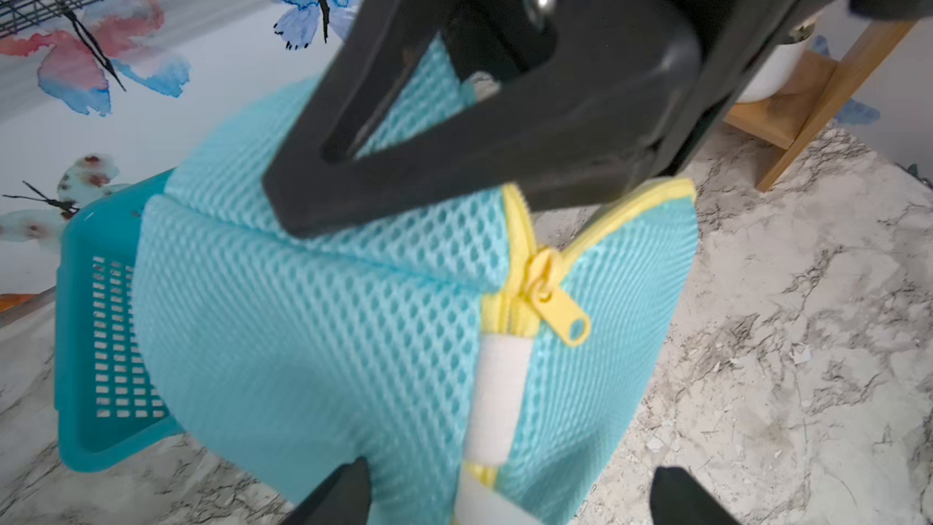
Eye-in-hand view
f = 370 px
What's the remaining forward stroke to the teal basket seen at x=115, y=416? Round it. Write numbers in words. seventeen centimetres
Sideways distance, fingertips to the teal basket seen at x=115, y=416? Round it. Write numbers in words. left by thirty-four centimetres
